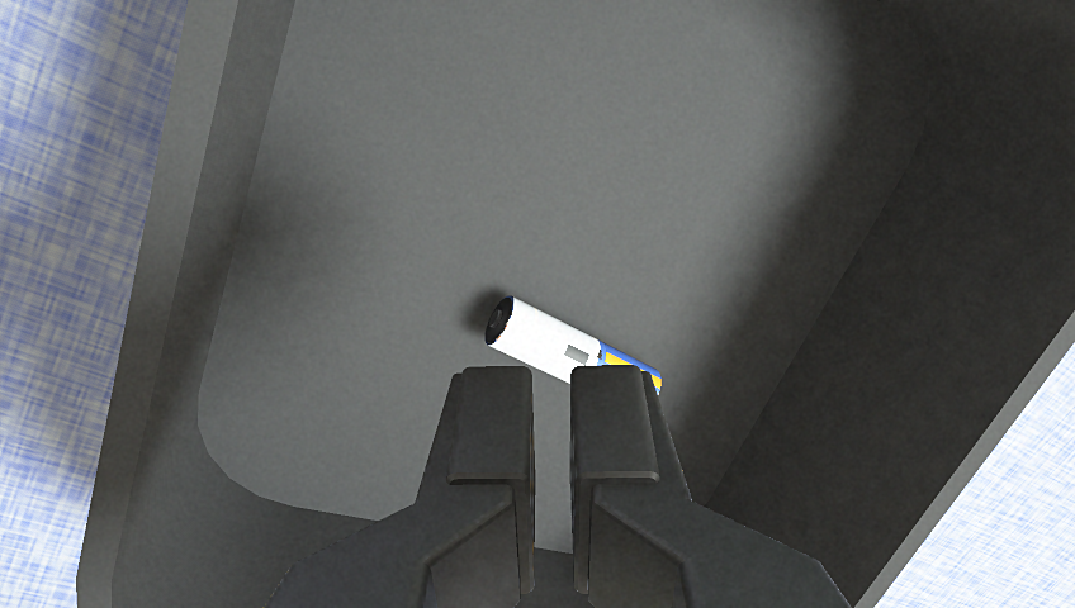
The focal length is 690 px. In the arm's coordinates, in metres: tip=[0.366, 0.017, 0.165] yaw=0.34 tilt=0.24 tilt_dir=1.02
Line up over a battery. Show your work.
Battery: at (550, 342)
Going straight down, the gripper lands at: (485, 231)
Gap right in the image ≈ 0.014 m
Gap up in the image ≈ -0.026 m
Image right, in the arm's axes = (cos(yaw), sin(yaw)) = (cos(0.34), sin(0.34)) = (0.943, 0.333)
Image up, in the arm's axes = (-sin(yaw), cos(yaw)) = (-0.333, 0.943)
Move = gap right × image right + gap up × image up = 0.014 × (0.943, 0.333) + (-0.026) × (-0.333, 0.943) = (0.022, -0.020) m
New position = tip + move = (0.366, 0.017) + (0.022, -0.020) = (0.388, -0.003) m
Length of the move = √(0.022² + (-0.020)²) = 0.030 m
Lined up before the move (within 0.02 m)? 0.030 ≥ 0.02, so no
